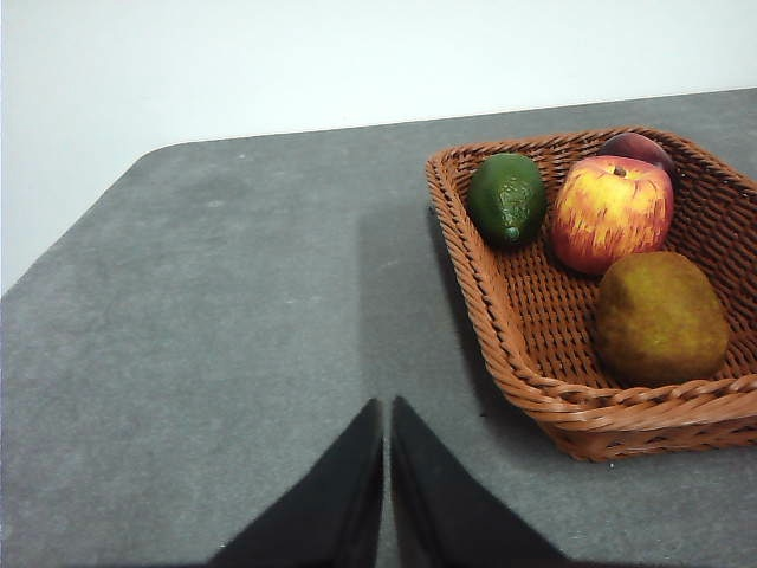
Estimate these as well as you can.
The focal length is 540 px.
Pulled directly away from the camera, would the green avocado lead the way ahead of the yellowish fruit?
[1] yes
[2] no
1
Which piece, right or left, would the green avocado land in if the picture were sliced top to bottom at a point between the yellowish fruit and the green avocado?
[1] right
[2] left
2
If I'm facing the camera, should I look to my right or left of the green avocado to find the yellowish fruit?
[1] left
[2] right
1
Hit the dark plum sideways toward the nearest side edge of the frame. Which way is that, right or left?
[1] left
[2] right
2
Which edge of the photo, left or right, is the dark plum farther from?
[1] right
[2] left
2
